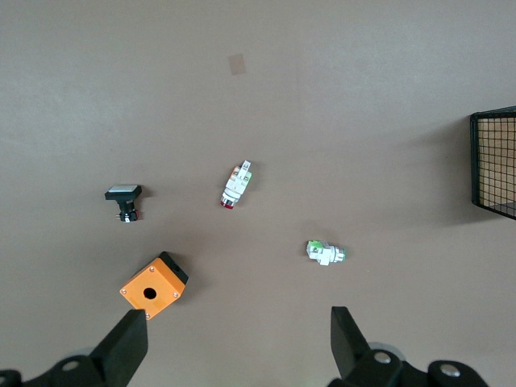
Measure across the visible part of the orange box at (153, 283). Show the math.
True size ~ 7.3 cm
Edge pixels: (141, 270), (171, 303)
Size in pixels = sqrt((171 - 141)**2 + (303 - 270)**2) = 45 px
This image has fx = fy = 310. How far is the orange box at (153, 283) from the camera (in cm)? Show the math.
Distance from the camera = focal length * true size / size in pixels = 310 * 7.3 / 45 = 50.3 cm
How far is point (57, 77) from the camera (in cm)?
49.7
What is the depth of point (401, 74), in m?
0.496
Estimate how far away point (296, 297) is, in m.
0.586
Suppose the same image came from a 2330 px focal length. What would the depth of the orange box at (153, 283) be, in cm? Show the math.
Distance from the camera = focal length * true size / size in pixels = 2330 * 7.3 / 45 = 378.0 cm
